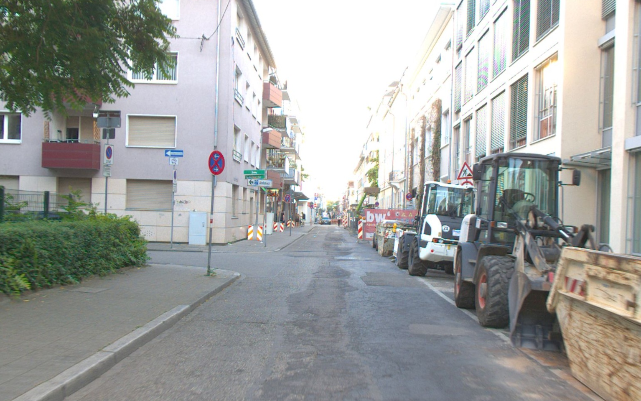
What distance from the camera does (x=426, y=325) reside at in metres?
9.22

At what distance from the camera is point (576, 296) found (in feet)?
23.3

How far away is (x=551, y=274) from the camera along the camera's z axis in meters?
7.81

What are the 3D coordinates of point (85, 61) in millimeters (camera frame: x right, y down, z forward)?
(-4860, -2745, 13911)

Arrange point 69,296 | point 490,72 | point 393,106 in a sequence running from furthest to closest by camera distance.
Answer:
point 393,106 → point 490,72 → point 69,296

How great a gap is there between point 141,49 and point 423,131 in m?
37.6

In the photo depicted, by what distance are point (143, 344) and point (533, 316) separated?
4780 mm

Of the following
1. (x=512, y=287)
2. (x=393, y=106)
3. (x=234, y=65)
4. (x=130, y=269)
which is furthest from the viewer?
(x=393, y=106)

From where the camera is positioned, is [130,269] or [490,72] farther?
[490,72]

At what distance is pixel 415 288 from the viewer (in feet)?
45.7

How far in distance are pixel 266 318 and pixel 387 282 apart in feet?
18.5

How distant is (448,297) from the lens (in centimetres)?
1248

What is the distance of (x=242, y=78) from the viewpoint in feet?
115

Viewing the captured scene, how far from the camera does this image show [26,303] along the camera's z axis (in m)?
9.46

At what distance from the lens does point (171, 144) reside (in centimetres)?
3071

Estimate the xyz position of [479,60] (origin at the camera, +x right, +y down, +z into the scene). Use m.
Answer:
(7.58, -6.36, 32.48)

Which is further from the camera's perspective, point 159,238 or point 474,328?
point 159,238

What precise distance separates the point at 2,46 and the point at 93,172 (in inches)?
669

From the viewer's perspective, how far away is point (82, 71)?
1364 centimetres

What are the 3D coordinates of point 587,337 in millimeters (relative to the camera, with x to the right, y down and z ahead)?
(2611, 1277, 6638)

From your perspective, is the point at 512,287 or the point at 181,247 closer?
the point at 512,287

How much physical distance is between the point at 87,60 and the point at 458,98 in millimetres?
26457

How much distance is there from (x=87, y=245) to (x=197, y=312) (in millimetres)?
4425
